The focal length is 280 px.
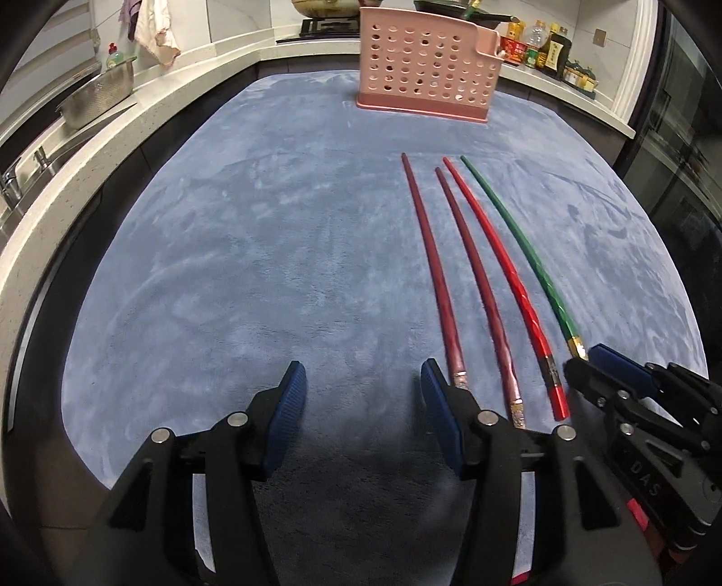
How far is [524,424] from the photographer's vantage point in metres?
0.117

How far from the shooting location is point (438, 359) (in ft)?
0.459

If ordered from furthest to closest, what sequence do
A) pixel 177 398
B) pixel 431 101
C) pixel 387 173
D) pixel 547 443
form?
pixel 431 101 → pixel 387 173 → pixel 177 398 → pixel 547 443

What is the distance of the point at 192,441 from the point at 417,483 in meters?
0.099

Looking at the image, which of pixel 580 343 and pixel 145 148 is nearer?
pixel 580 343

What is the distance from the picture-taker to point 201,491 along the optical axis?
97mm

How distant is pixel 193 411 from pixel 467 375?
14.8 cm

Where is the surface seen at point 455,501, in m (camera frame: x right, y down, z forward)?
(0.045, 0.101, 0.100)

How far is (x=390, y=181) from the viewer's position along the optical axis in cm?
21.5

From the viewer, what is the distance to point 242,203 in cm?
20.0

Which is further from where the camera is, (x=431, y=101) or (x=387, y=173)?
(x=431, y=101)

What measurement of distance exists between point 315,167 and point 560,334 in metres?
0.232

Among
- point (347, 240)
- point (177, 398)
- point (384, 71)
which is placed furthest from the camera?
point (384, 71)

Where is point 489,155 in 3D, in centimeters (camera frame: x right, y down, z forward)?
(14.0, -15.1, 25.5)

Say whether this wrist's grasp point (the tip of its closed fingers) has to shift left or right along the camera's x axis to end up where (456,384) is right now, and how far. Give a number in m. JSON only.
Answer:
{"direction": "right", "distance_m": 0.049}

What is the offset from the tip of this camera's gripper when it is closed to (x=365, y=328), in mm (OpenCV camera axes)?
(2, -16, 18)

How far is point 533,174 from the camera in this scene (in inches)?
9.63

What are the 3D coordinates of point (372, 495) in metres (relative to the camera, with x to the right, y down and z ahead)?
(0.005, 0.094, 0.103)

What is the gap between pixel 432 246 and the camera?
17.6cm

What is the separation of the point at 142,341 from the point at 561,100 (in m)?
1.080

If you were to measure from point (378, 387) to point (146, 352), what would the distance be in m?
0.145

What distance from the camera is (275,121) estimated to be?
0.287 metres

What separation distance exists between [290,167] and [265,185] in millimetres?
31

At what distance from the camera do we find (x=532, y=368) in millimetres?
135

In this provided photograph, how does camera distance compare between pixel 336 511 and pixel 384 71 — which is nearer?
pixel 336 511

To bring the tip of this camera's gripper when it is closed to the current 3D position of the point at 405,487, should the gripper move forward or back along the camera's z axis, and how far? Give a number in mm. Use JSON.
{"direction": "back", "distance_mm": 25}

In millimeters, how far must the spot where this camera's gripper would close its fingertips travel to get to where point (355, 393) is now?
15
